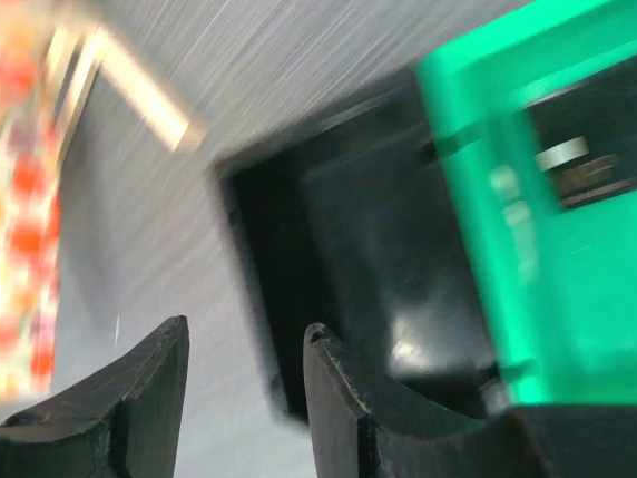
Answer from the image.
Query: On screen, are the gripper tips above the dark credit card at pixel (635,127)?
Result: No
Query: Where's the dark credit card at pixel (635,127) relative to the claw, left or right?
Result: Right
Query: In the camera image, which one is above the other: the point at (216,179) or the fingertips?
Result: The point at (216,179)
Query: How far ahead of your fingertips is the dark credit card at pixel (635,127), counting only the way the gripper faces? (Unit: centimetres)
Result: ~9.3 cm
